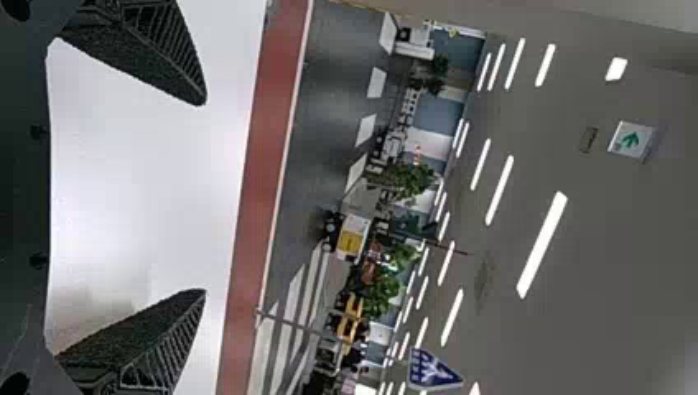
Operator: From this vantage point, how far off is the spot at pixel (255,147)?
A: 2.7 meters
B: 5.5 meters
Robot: A
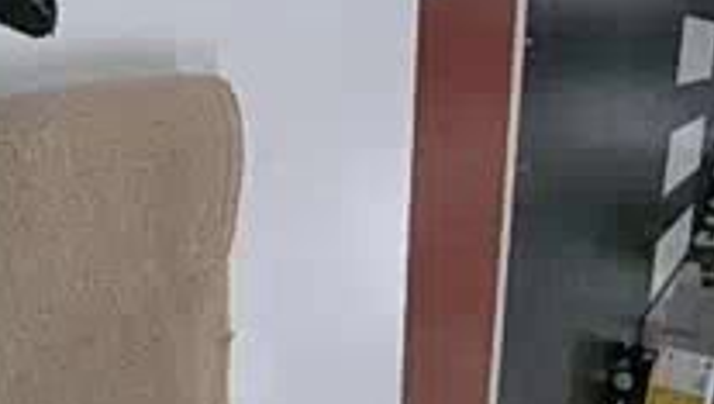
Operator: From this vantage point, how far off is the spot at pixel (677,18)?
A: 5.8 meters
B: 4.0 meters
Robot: A
